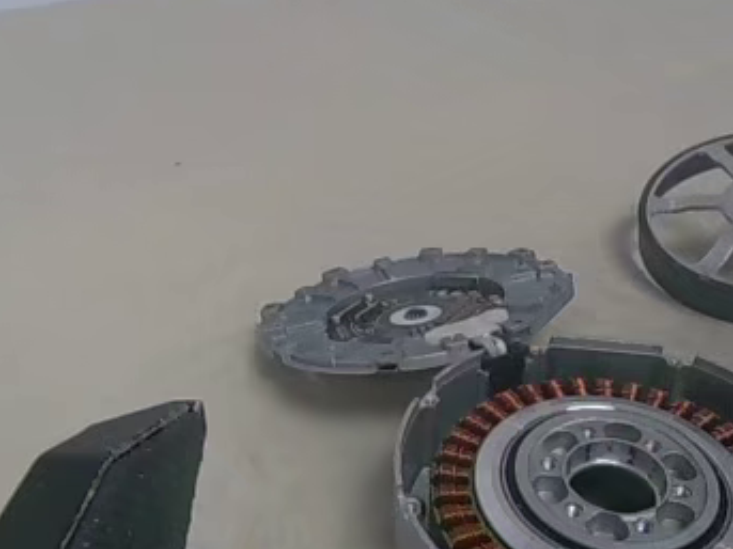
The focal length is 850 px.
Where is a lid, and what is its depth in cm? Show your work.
Position in the image: (417, 312)
Edges: (263, 345), (572, 277)
Apparent span = √((572 − 263)² + (345 − 277)²) = 316 px
True span ≈ 7.4 cm
Depth = focal length × true span ÷ apparent span = 850 × 7.4 ÷ 316 = 19.9 cm
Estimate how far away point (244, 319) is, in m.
0.215
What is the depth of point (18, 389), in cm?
19.3
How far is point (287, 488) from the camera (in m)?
0.168
